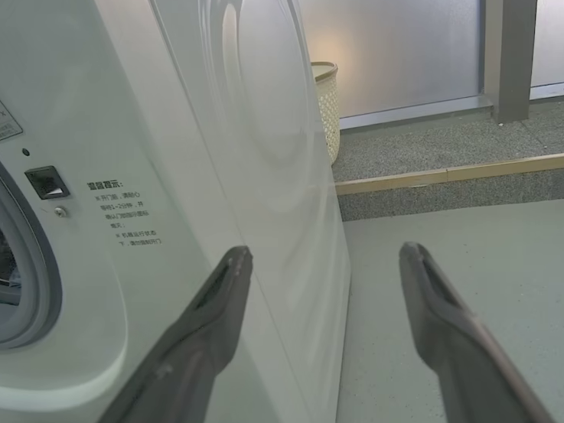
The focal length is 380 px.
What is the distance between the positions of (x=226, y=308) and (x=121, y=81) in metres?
0.16

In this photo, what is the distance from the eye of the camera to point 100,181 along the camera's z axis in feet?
0.79

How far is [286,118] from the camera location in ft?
1.48

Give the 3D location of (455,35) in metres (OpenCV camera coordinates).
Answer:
(0.512, -0.523, 1.045)

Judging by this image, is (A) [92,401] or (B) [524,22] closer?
(A) [92,401]

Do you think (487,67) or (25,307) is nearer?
(25,307)

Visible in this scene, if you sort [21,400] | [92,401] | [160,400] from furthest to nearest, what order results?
[21,400] > [92,401] > [160,400]

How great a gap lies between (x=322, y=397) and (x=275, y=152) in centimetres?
34.3

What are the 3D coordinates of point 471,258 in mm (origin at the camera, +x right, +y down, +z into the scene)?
(427, 107, 810)

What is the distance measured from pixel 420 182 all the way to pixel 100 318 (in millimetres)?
813

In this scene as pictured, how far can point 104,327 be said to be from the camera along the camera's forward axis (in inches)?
14.12

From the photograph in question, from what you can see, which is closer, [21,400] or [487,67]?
[21,400]

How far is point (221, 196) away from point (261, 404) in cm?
19.9

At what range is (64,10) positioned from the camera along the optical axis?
19.0 cm

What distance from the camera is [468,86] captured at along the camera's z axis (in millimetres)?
1116

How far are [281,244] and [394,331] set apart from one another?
0.41 meters

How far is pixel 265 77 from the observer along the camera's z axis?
391 millimetres

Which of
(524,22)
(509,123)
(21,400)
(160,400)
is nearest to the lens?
(160,400)

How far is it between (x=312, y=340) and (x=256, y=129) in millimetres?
286

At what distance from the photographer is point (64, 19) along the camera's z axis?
192 mm

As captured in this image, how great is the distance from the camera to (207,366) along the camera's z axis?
3.19 inches

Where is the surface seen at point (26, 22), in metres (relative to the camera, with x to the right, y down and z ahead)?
(-0.128, -0.095, 0.197)

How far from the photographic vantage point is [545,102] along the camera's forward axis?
1.05 metres
